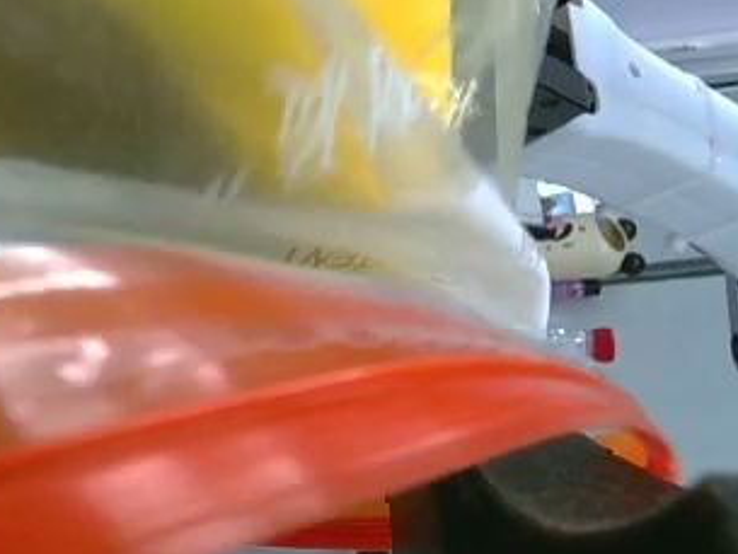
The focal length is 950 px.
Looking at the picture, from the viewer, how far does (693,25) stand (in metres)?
0.696

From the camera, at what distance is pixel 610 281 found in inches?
117.14

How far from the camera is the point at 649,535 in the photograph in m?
0.034

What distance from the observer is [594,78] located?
327 mm
